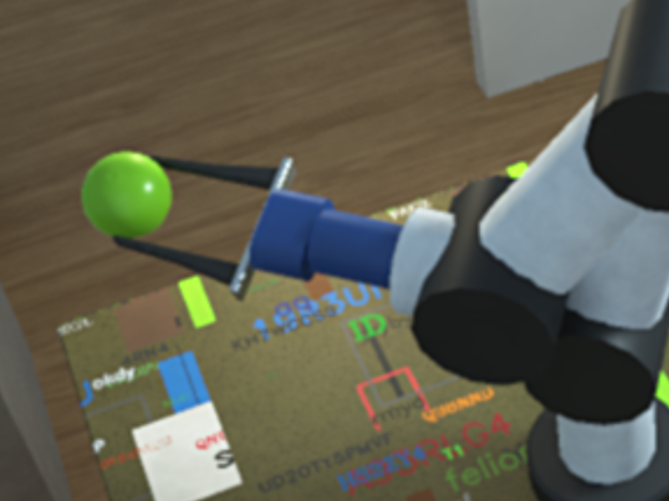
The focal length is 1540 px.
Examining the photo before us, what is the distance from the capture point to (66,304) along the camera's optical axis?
2753 mm

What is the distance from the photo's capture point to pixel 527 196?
1.047 m

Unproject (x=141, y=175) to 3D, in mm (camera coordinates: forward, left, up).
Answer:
(1205, 145, 57)

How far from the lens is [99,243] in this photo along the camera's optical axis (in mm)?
2847

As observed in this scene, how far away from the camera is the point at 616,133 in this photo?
0.955 m

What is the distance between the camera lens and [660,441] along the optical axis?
1.279 meters

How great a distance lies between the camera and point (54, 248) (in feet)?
9.371

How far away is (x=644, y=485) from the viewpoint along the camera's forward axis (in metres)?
1.251

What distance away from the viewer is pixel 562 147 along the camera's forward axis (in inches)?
40.33

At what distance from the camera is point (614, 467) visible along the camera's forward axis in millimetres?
1243
